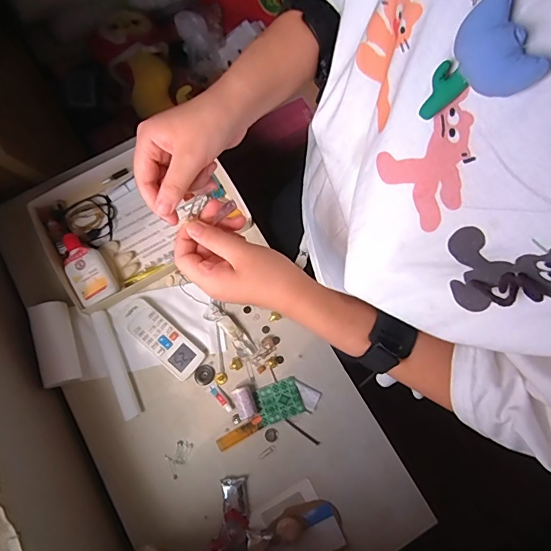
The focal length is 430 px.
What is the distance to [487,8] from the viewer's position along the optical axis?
0.19m

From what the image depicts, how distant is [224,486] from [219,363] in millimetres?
176

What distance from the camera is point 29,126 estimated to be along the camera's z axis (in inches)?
40.67

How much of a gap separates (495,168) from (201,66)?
1.06 metres

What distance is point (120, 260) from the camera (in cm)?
70.4

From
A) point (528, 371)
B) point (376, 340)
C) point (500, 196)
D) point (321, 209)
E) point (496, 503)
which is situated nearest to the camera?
point (500, 196)

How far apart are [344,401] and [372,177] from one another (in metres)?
0.44

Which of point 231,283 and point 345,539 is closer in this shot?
point 231,283

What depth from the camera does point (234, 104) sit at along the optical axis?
1.120 ft

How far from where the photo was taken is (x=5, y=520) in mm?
441

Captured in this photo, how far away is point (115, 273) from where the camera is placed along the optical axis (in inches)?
27.45

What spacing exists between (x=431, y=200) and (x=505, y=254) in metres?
0.06

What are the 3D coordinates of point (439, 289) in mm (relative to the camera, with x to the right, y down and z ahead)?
(115, 10, 299)

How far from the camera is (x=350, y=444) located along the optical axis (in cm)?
64.1

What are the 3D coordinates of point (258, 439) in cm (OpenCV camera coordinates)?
(-2.5, 24.7, 64.2)

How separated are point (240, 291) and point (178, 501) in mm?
427

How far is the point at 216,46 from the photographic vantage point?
1.11 meters

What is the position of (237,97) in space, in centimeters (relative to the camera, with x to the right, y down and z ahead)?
(-3.0, -14.3, 34.3)

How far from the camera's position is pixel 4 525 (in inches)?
17.30

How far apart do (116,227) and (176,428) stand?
0.34 meters

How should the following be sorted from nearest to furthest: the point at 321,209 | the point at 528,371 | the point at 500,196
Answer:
the point at 500,196, the point at 528,371, the point at 321,209

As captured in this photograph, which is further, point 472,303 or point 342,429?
point 342,429

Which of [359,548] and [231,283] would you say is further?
[359,548]
